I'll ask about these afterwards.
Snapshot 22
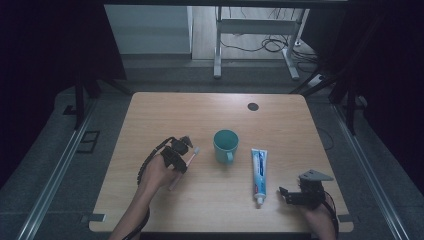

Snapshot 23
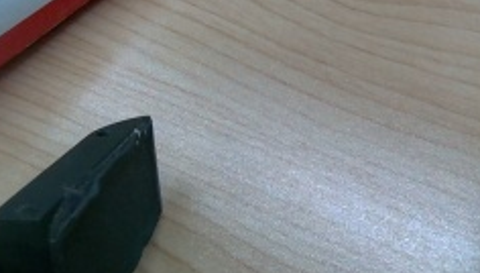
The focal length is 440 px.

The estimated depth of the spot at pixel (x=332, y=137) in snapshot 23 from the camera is 4 inches.
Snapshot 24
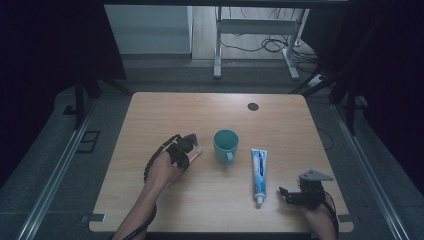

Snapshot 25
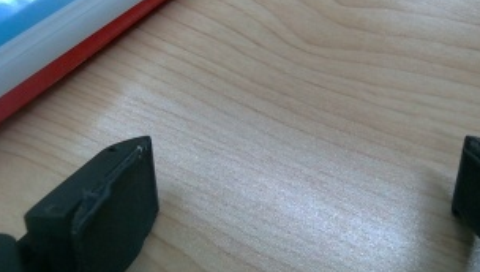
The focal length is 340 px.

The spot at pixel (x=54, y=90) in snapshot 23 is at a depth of 5 inches.
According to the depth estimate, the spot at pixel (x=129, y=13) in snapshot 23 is 5 inches from the camera.
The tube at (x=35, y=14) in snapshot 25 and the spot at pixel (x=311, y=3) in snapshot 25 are 4 inches apart.
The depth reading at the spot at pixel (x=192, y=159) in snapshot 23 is 4 inches.
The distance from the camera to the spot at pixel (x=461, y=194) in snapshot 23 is 4 inches.
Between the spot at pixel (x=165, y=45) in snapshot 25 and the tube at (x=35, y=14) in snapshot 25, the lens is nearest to the tube at (x=35, y=14) in snapshot 25.
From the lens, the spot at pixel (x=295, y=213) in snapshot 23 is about 4 inches away.
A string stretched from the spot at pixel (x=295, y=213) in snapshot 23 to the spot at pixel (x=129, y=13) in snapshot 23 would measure 3 inches.
